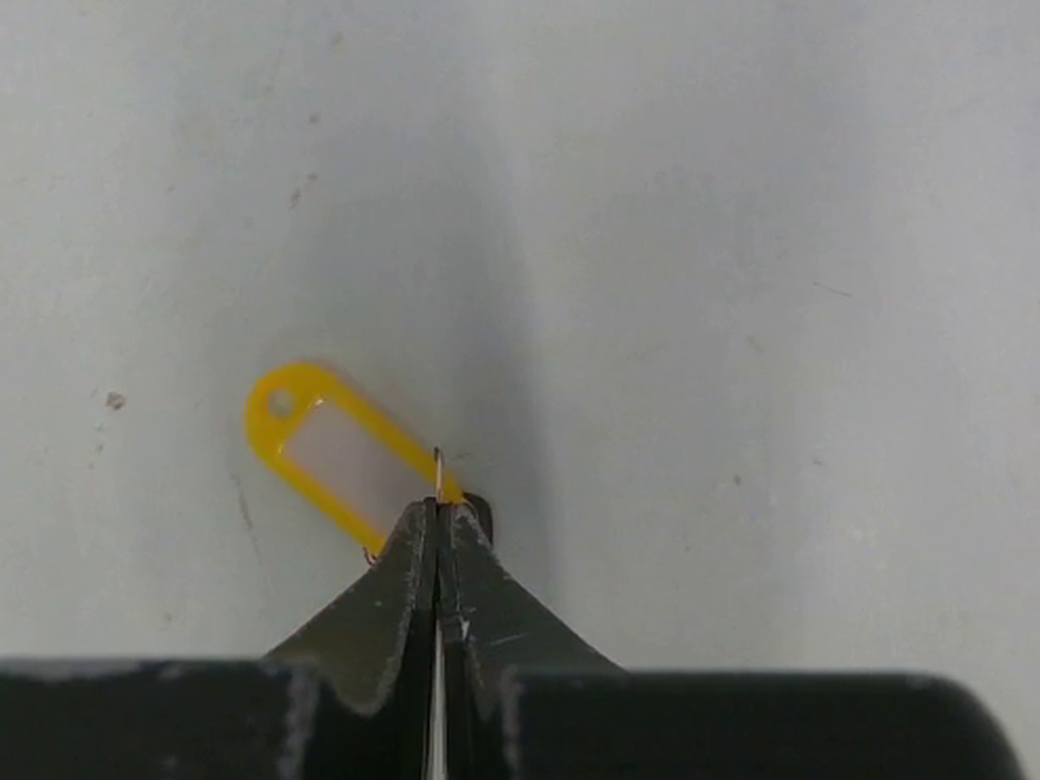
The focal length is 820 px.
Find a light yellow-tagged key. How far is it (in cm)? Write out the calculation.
Pixel: (332, 443)
Opposite edges: (300, 489), (373, 405)
Apparent size = sqrt((373 - 300)^2 + (489 - 405)^2) = 111 px
Physical size ≈ 2.3 cm
Distance = focal length * physical size / apparent size = 820 * 2.3 / 111 = 17.0 cm
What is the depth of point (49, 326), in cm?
17.6
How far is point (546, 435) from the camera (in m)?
0.158
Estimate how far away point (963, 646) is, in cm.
14.5
